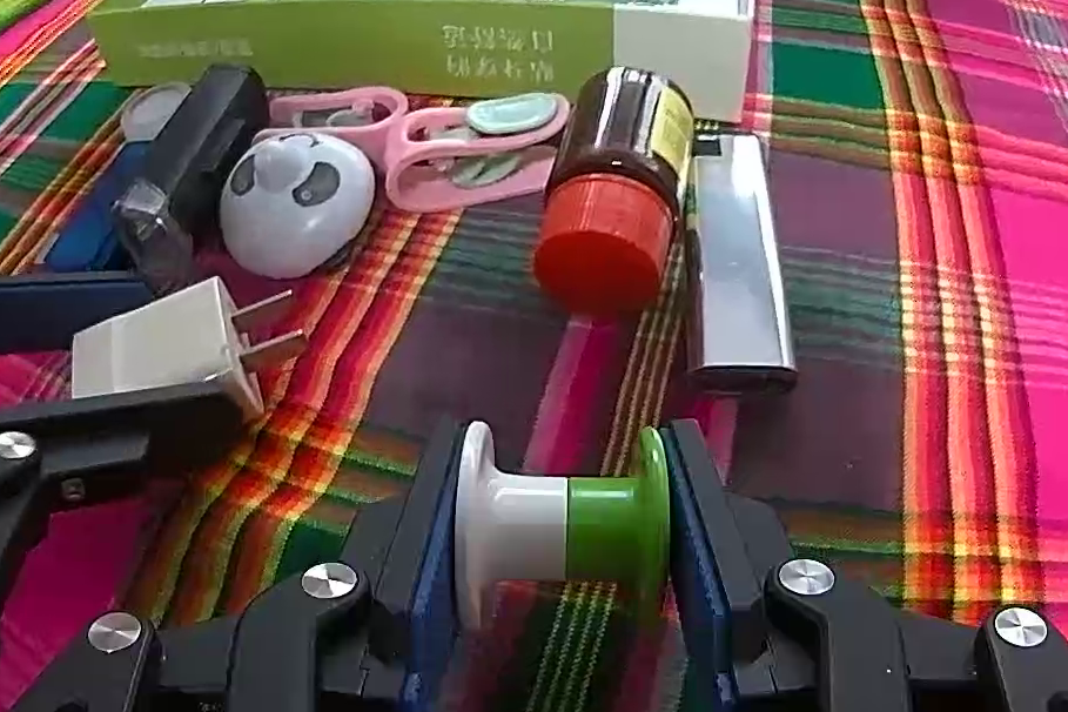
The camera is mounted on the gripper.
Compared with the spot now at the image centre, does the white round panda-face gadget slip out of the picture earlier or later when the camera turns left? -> later
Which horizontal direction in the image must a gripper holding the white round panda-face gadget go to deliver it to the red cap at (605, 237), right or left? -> right
